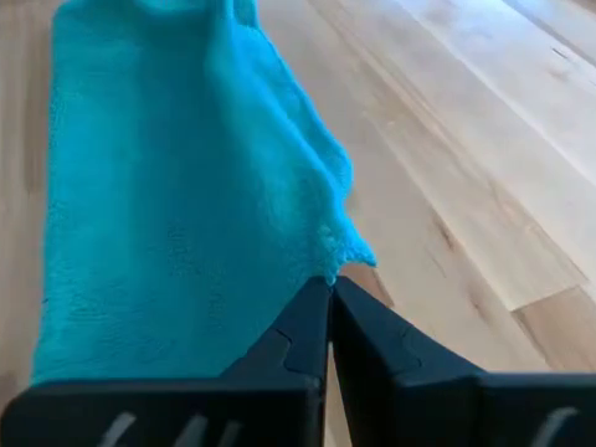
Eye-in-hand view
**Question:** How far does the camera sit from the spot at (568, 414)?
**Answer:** About 3.6 centimetres.

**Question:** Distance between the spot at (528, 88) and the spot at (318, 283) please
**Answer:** About 24.8 centimetres.

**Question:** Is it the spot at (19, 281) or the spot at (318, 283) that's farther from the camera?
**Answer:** The spot at (19, 281).

